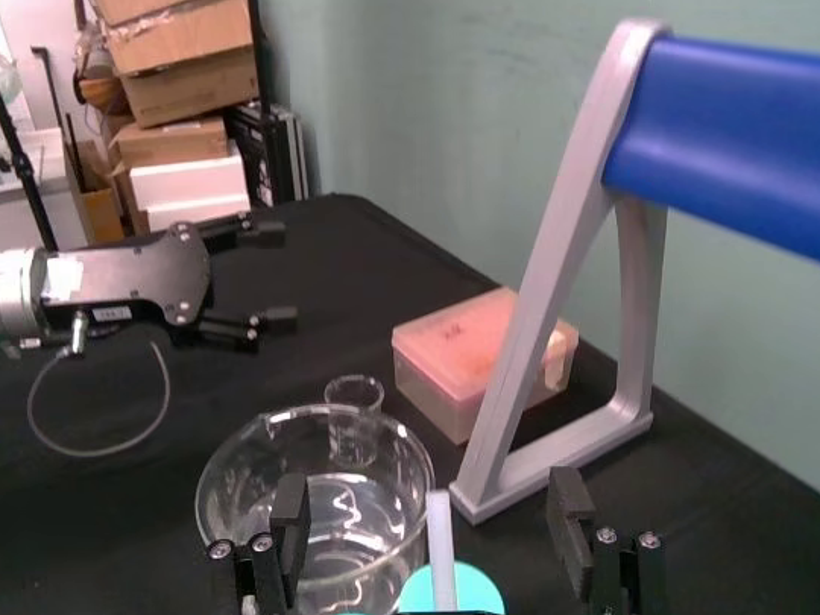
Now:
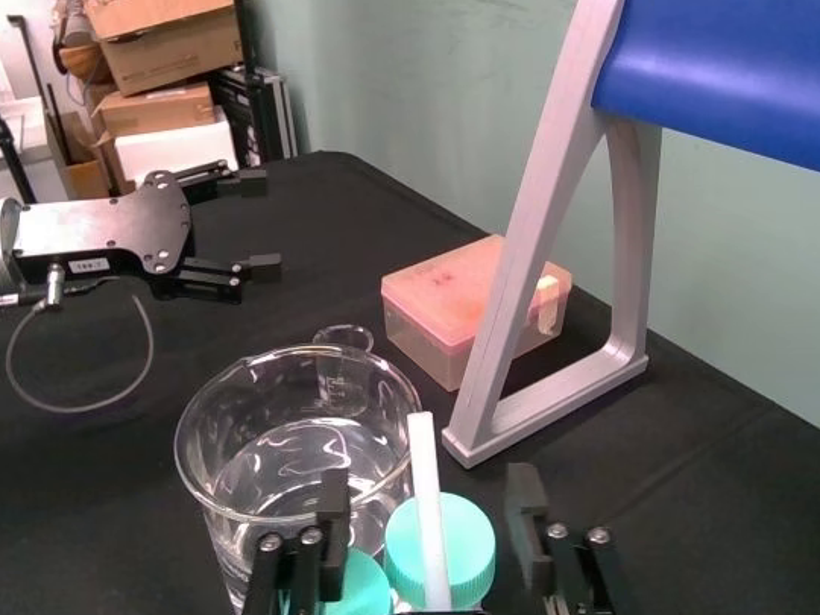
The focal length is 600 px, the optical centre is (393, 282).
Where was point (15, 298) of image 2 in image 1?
[38, 341]
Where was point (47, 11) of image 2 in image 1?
[71, 45]
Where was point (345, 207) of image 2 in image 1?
[357, 252]
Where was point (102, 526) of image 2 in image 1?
[114, 572]
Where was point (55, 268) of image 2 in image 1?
[80, 316]
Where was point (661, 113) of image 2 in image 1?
[668, 195]
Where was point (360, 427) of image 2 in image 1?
[372, 485]
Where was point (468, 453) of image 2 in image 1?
[475, 509]
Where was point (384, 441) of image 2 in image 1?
[398, 503]
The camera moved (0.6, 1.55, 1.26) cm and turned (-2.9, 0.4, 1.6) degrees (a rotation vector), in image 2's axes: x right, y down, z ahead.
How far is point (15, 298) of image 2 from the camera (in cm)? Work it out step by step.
Same point in image 1: (38, 341)
Lens distortion: small
With the camera's turn undone = (38, 341) rotated by (2.9, -0.4, -1.6) degrees = (35, 321)
Parallax in y = 321 - 298 = 23 px
Pixels from centre = 321 - 282 = 39 px
Depth = (focal length * move down - pixels from centre * move ahead) / parallax = (600 * 1.55 - 39 * 1.26) / 23 = (930 - 49.14) / 23 = 880.86 / 23 = 38.3 cm
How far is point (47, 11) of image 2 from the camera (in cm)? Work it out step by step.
Same point in image 1: (71, 45)
Lens distortion: small
With the camera's turn undone = (71, 45) rotated by (2.9, -0.4, -1.6) degrees = (52, 18)
Parallax in y = 18 - 11 = 7 px, too small to triangulate
Depth ≈ 216.0 cm
